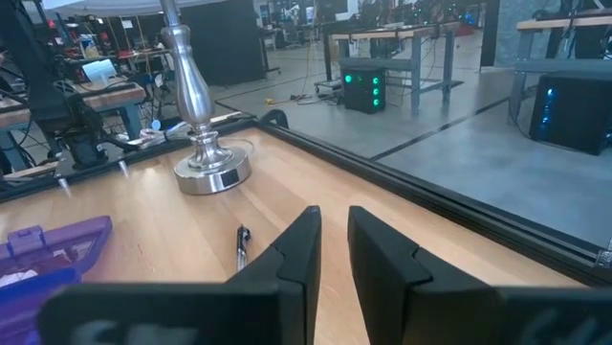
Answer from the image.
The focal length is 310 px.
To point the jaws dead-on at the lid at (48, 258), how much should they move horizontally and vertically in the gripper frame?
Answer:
left by 335 mm; down by 182 mm
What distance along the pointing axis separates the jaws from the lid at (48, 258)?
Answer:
225 mm
